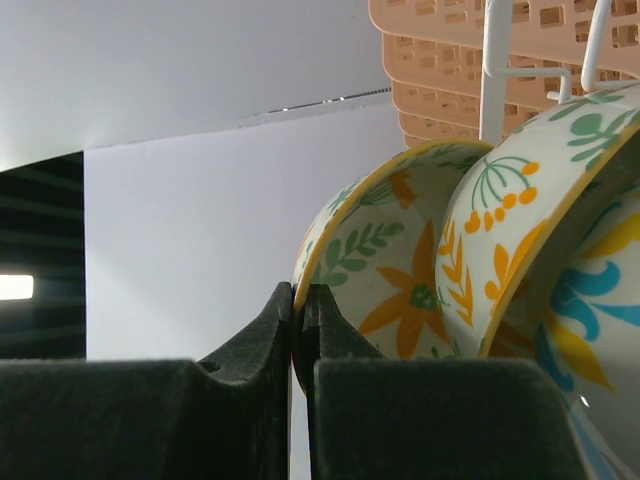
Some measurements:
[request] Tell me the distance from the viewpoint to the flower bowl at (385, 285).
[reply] It's 0.175m away.
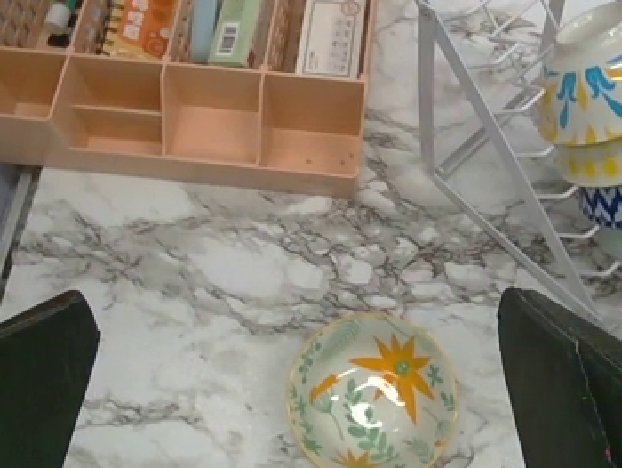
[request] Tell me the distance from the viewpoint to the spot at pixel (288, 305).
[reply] It's 0.574m away.
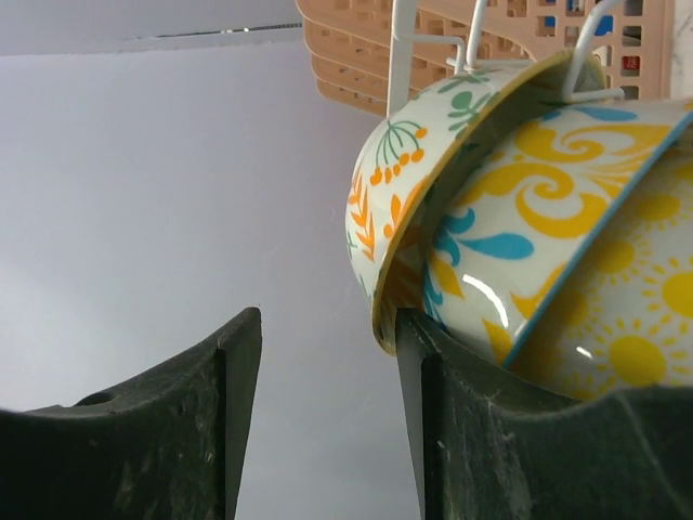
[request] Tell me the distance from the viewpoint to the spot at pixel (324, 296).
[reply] It's 0.642m away.
